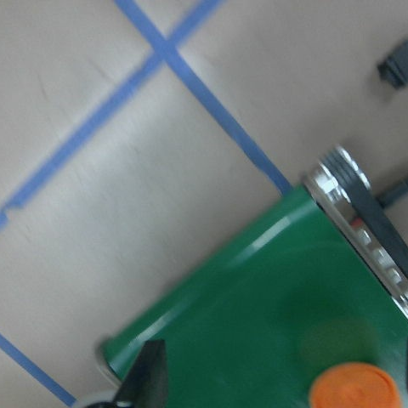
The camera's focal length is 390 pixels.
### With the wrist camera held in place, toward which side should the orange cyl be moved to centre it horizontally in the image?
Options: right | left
left

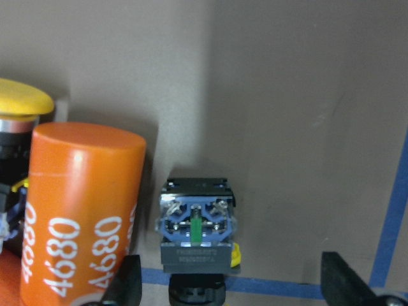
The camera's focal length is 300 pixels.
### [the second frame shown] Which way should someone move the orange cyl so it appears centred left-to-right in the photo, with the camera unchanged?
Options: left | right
right

